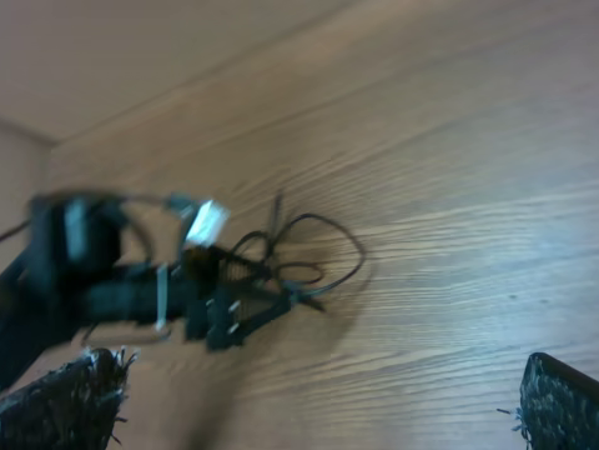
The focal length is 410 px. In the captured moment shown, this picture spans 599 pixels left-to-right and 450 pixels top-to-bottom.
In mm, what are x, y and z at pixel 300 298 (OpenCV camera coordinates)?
(2, 105, 583)

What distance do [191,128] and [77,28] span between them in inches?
9.39

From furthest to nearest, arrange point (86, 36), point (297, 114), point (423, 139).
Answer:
point (86, 36), point (297, 114), point (423, 139)

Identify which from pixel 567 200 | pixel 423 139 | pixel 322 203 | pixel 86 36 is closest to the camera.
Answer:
pixel 567 200

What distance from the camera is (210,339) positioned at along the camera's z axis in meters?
0.37

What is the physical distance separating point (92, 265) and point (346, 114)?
398 millimetres

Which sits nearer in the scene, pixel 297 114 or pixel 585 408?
pixel 585 408

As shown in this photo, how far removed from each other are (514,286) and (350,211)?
231mm

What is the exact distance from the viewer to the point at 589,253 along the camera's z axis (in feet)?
1.30

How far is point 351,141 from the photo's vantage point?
58.7 cm

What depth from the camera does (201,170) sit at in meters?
0.76

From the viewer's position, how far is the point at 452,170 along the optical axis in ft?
1.62

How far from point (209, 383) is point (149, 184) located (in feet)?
1.36

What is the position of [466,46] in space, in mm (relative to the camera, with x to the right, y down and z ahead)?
(220, -234, 515)

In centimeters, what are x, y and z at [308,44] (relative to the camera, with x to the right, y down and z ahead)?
(1.6, -30.0, 67.1)

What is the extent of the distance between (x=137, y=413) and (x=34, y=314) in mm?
472

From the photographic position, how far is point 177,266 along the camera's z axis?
1.326ft

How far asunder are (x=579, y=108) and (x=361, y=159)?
26.9cm

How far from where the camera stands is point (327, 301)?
55.7cm

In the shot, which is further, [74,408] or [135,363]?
[135,363]

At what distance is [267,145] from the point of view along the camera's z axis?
0.68 m

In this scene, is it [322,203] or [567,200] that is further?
[322,203]

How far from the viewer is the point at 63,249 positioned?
351 millimetres
